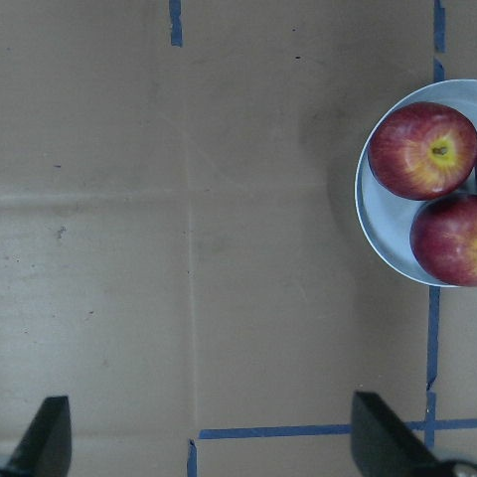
State whether the pinkish-red apple at pixel column 424, row 144 appears left or right of the gripper.
Options: left | right
right
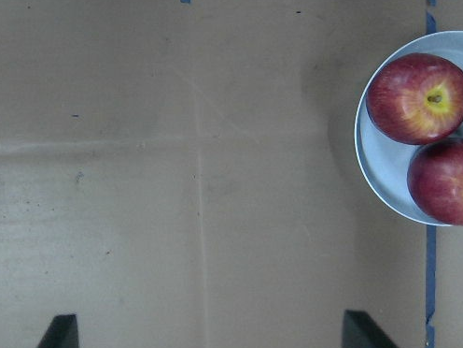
State whether the pinkish-red apple at pixel column 419, row 94 appears left or right of the gripper.
Options: right | left
right
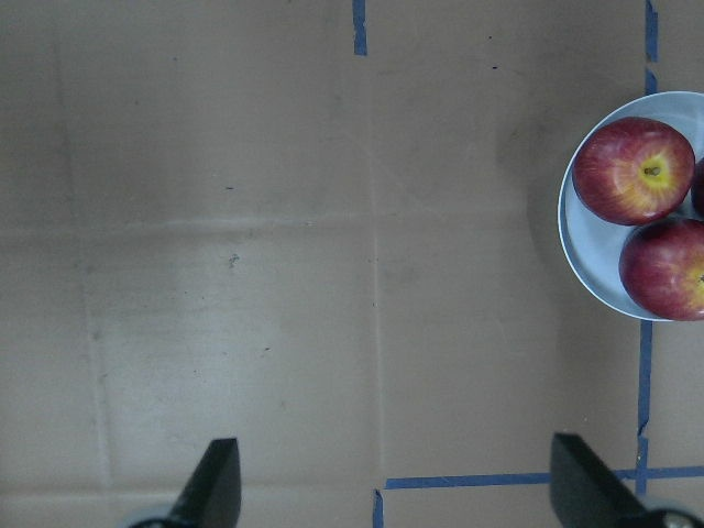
State whether the pinkish-red apple at pixel column 634, row 165 appears left or right of the gripper.
Options: right | left
right
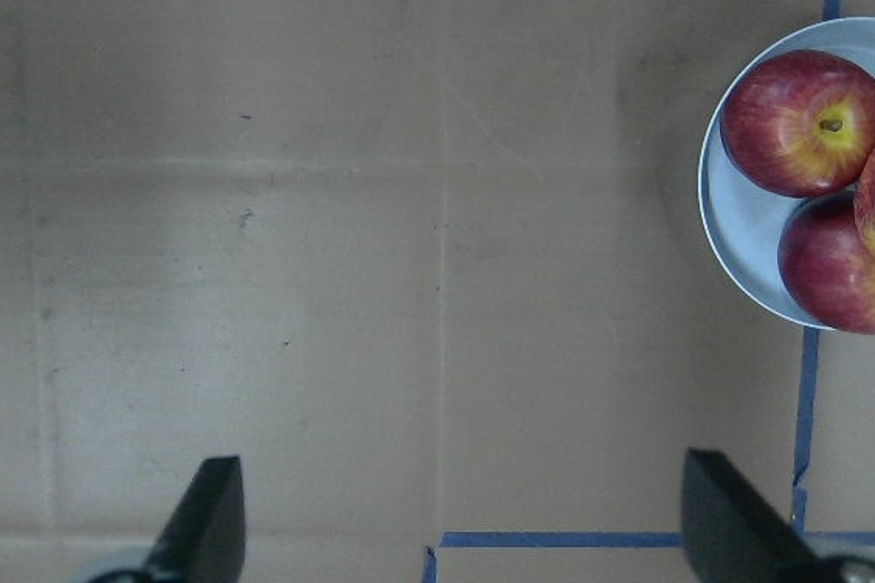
State whether the pinkish-red apple at pixel column 802, row 118 appears left or right of the gripper.
Options: left | right
right
